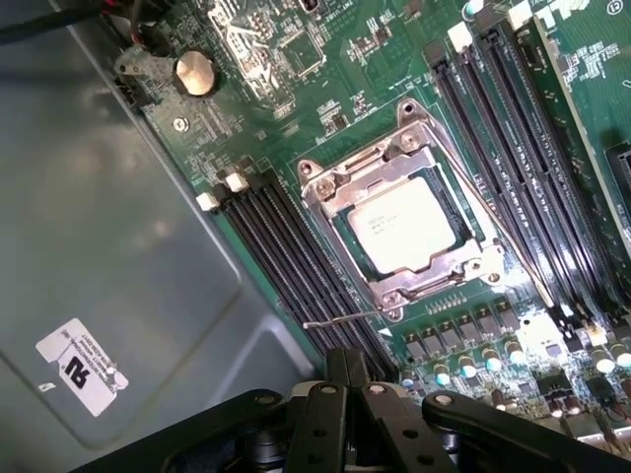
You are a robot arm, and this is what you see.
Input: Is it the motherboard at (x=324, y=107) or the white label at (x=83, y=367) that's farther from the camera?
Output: motherboard
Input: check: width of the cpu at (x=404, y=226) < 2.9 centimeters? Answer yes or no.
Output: No
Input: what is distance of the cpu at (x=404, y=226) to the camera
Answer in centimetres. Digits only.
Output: 18.8
